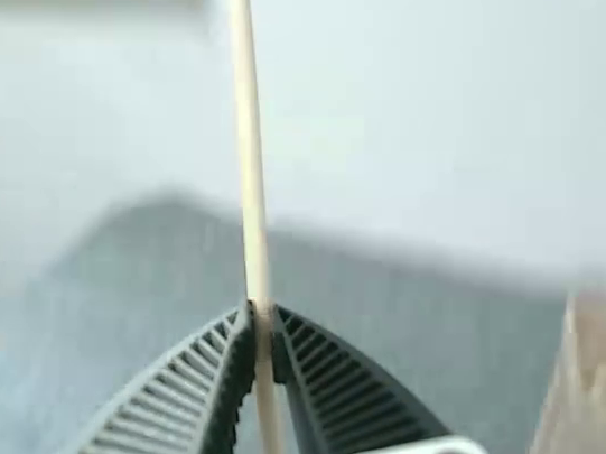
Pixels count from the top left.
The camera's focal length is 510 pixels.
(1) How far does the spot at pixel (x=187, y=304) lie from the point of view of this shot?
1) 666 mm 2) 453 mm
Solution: 2
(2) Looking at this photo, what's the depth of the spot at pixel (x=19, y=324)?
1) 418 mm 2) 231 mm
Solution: 1
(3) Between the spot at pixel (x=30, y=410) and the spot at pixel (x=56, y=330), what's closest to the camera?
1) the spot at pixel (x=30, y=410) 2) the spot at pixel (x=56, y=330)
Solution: 1
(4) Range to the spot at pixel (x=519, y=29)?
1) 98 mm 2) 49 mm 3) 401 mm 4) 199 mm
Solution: 3
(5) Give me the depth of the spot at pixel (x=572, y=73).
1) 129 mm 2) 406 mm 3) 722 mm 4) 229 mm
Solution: 2
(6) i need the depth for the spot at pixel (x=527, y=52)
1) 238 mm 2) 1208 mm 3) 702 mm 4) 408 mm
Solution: 4
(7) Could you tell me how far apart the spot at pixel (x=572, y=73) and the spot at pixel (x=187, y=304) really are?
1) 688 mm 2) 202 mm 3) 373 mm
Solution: 3
